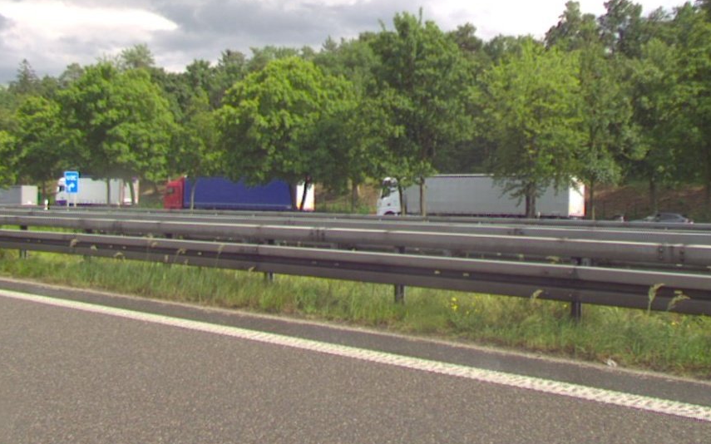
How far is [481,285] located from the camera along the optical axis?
25.3 ft

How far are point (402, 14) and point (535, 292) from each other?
40798 mm

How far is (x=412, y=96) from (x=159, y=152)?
23358mm

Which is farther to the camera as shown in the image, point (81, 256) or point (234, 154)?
point (234, 154)

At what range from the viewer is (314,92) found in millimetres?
50428

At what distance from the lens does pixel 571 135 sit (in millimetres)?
40799

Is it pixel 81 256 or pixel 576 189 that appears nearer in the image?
pixel 81 256

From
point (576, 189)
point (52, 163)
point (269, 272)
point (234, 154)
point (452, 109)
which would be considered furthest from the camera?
point (52, 163)

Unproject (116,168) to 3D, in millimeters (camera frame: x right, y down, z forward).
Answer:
(-17925, -3951, 61865)

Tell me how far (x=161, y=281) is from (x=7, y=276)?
152 inches

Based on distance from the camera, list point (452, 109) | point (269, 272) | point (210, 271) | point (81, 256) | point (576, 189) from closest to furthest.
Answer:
point (269, 272), point (210, 271), point (81, 256), point (452, 109), point (576, 189)

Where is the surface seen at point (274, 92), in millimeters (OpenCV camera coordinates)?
(-4851, -7430, 48480)

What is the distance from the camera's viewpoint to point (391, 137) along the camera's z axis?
44.4m

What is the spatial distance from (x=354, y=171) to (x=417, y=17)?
402 inches

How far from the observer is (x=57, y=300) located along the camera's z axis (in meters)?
10.2

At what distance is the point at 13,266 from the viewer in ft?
43.3

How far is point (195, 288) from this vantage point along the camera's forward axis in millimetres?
10011

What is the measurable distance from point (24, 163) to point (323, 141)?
96.1 ft

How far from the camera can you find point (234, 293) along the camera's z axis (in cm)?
970

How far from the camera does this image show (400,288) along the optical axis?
341 inches

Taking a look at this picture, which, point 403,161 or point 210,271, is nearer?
point 210,271

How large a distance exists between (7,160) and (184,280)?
205ft

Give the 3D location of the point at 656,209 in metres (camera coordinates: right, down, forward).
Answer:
(22.27, -1.01, 61.89)
